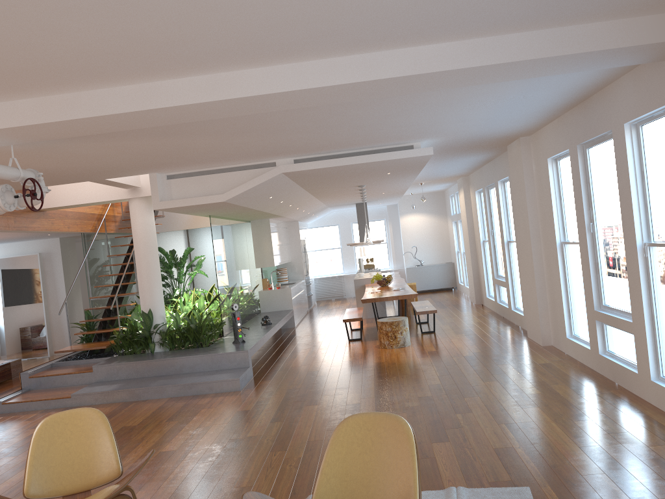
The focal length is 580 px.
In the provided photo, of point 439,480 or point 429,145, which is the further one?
point 429,145

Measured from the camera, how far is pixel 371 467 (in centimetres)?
283

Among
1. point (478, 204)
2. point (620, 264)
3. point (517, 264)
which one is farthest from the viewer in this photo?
point (478, 204)

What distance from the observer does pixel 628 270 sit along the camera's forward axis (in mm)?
4943

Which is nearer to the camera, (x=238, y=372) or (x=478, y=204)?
(x=238, y=372)

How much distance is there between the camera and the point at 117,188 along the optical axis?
26.7ft

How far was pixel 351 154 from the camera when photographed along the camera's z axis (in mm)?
6976

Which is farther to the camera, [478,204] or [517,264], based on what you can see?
[478,204]

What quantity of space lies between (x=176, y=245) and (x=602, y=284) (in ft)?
30.1

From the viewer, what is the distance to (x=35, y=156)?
17.2 feet

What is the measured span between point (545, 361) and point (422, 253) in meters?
9.54

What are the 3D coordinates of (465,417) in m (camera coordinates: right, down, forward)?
(1.15, 1.45, 4.98)

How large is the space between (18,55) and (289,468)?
3218 mm

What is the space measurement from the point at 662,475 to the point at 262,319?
7.00 meters

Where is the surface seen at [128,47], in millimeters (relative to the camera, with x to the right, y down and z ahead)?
(-1100, -1090, 3113)

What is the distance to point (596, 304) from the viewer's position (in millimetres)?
5831

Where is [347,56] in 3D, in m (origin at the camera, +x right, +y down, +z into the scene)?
(0.10, -1.23, 3.66)

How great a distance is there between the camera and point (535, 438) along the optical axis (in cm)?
433

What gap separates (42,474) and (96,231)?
7.19 m

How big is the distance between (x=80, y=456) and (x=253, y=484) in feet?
3.84

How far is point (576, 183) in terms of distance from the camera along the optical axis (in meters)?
5.95

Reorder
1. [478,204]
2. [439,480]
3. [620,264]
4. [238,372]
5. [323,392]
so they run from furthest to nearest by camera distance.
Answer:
[478,204]
[238,372]
[323,392]
[620,264]
[439,480]

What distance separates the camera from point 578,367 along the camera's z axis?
621 centimetres
